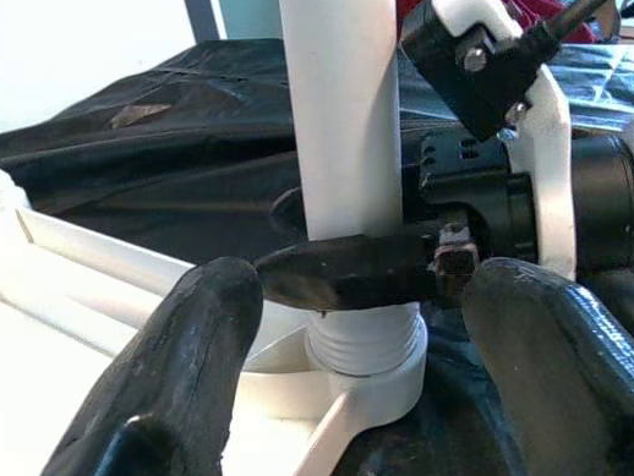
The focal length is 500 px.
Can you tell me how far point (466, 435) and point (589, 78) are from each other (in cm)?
44.8

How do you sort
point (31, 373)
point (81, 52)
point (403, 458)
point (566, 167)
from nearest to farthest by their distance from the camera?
point (566, 167) → point (403, 458) → point (31, 373) → point (81, 52)

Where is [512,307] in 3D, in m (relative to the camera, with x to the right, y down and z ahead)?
(0.033, 0.012, 0.084)

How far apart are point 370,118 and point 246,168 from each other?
0.229m

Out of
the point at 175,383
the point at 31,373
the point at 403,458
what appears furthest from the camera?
the point at 31,373

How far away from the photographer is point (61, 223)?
31.6 centimetres

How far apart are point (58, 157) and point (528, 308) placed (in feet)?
1.344

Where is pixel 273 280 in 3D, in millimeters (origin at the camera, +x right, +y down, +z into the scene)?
(-16, 16, 185)

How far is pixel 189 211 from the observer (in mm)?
366

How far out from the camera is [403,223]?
0.184m

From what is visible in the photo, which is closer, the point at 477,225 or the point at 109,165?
the point at 477,225

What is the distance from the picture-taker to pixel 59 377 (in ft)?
0.836

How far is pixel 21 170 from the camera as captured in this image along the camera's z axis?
0.398 m

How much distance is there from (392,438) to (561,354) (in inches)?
6.18

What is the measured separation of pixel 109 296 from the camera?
283mm

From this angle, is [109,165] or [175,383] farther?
[109,165]

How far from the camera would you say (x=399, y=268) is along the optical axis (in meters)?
0.168

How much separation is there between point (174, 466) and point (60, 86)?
71.4 cm

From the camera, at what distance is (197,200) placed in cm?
37.1

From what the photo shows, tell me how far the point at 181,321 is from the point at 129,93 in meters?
0.597

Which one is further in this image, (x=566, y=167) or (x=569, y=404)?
(x=566, y=167)

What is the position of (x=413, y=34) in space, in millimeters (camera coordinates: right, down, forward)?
(27, -58, 142)

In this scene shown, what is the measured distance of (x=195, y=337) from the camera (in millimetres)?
71
